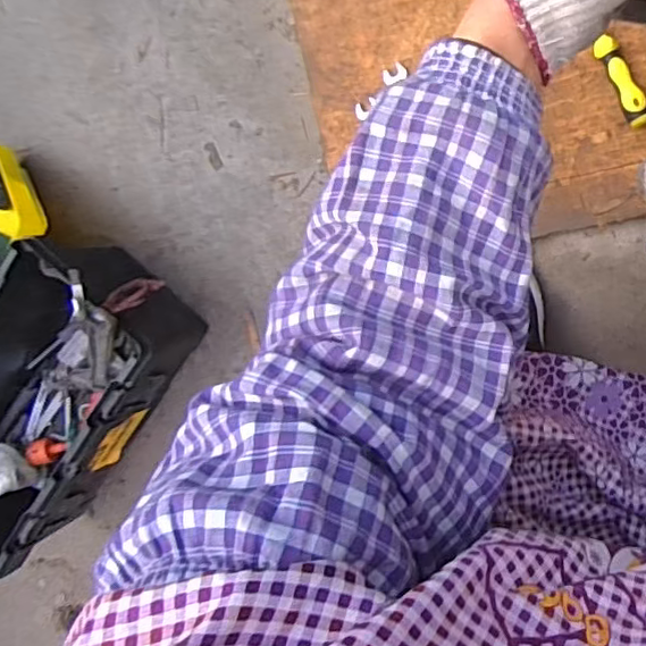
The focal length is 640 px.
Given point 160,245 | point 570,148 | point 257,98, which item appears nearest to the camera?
point 570,148

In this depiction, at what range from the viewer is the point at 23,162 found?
1.042 meters

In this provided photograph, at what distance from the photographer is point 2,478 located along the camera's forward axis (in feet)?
3.481

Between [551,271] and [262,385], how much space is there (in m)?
0.572

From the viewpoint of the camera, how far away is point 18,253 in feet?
2.942

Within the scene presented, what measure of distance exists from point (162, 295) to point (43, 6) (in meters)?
0.473

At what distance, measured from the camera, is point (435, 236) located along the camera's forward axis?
296 millimetres

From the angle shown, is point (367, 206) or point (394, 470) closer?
point (394, 470)

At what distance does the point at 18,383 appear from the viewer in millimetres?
1095

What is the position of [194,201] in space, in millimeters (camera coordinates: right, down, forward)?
(-164, -169, 932)

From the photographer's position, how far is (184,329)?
0.966 meters

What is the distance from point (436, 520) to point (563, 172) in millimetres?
551

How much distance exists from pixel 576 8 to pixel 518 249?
129 mm

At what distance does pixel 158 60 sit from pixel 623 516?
84.8 centimetres

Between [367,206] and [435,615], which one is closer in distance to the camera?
[435,615]

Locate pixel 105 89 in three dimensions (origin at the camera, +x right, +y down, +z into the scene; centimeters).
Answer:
(-29.5, -33.5, 98.5)

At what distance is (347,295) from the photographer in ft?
1.016

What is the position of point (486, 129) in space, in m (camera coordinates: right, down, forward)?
(0.078, -0.092, 0.290)

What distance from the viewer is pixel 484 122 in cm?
29.0

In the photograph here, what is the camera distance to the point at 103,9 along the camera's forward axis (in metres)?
0.976

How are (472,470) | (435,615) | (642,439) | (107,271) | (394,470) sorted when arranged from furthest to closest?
(107,271), (642,439), (472,470), (394,470), (435,615)

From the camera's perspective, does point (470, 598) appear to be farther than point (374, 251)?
No

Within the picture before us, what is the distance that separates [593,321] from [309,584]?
0.644 m
